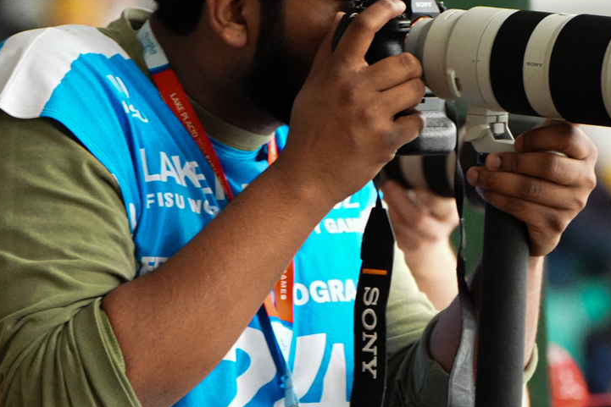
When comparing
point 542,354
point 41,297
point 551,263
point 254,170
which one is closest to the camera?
point 41,297

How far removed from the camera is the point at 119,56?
9.75 feet

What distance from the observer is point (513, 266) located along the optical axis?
2.88 metres

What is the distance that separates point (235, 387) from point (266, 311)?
0.12m

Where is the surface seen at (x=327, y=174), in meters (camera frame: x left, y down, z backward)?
(-0.02, -0.03, -2.71)

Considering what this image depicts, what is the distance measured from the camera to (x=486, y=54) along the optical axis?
2.80 m

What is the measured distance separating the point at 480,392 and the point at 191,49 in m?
0.52

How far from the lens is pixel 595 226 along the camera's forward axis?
1376 centimetres

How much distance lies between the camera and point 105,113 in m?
2.80

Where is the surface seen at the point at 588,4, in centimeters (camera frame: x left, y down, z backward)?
(-184, -130, -1946)

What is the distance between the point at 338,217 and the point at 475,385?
402mm

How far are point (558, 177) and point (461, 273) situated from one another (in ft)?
0.84

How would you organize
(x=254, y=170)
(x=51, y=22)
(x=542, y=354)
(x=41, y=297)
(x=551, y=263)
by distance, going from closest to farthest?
(x=41, y=297) < (x=254, y=170) < (x=542, y=354) < (x=551, y=263) < (x=51, y=22)

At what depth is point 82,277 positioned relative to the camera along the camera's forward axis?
261cm

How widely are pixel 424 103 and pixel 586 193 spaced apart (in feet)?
0.66

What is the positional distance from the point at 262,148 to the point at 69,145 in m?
0.54

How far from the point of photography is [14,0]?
66.1ft

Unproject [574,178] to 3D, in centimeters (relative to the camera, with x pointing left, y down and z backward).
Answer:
(-26, -2, -284)

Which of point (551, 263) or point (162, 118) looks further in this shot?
point (551, 263)

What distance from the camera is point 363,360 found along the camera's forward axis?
3016mm

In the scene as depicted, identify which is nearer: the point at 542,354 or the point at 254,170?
the point at 254,170

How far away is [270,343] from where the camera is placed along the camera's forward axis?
118 inches

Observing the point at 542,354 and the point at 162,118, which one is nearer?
the point at 162,118
